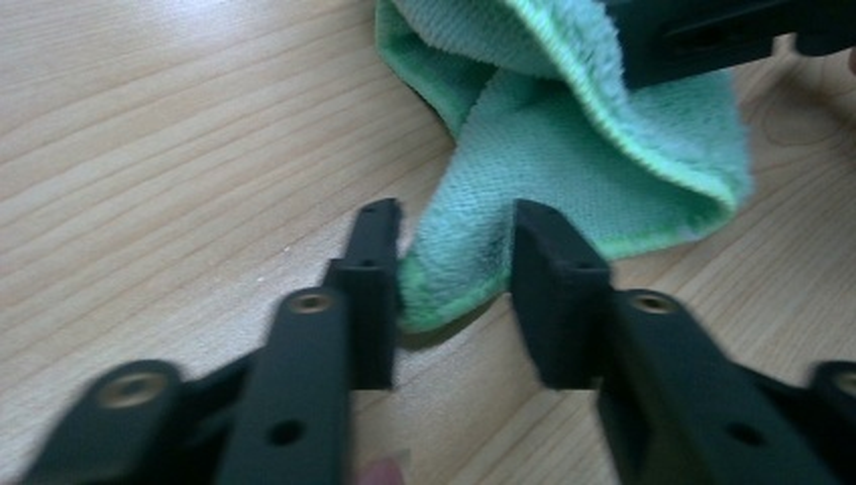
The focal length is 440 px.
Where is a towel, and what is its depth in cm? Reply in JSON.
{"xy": [590, 146], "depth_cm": 10.8}
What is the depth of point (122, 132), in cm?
12.4
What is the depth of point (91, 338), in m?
0.097
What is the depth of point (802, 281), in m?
0.127
